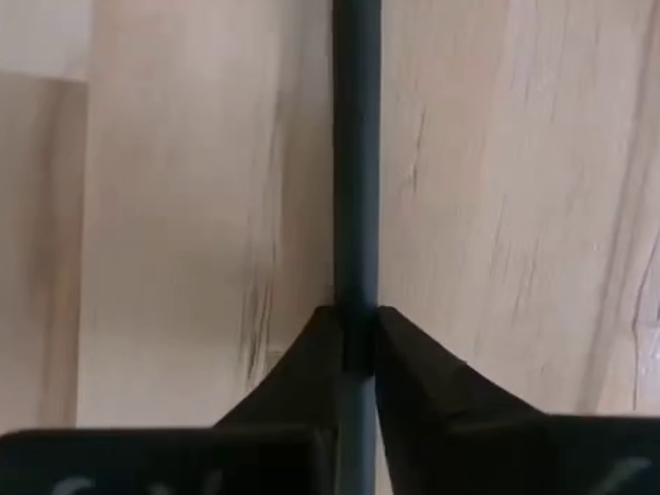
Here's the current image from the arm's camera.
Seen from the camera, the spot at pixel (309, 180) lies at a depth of 4.0 inches.
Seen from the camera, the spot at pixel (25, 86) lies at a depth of 3.6 inches.
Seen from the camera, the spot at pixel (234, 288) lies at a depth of 4.1 inches.
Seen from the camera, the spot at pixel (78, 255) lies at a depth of 3.9 inches.
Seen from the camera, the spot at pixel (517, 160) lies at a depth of 4.2 inches.
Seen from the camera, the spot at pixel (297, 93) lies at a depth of 3.9 inches.
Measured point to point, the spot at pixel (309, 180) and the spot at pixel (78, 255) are 2.1 inches apart.
